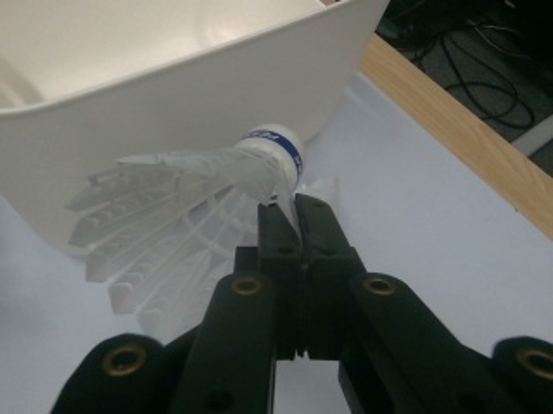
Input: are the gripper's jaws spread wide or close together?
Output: The jaws are close together.
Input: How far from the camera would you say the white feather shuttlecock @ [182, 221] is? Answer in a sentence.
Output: It's roughly 5.4 inches from the lens.
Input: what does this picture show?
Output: A black gripper is at a white shuttlecock with a blue band, next to a white bin on a white surface.
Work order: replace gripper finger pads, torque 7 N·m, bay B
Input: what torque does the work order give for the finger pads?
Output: The work order gives 7 N·m.
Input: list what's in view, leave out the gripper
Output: shuttlecock, white bin, white surface, wood edge, black cables
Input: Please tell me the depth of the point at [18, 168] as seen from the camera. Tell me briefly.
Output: 5.4 inches.
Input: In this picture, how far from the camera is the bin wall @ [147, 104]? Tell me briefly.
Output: Around 5.8 inches.
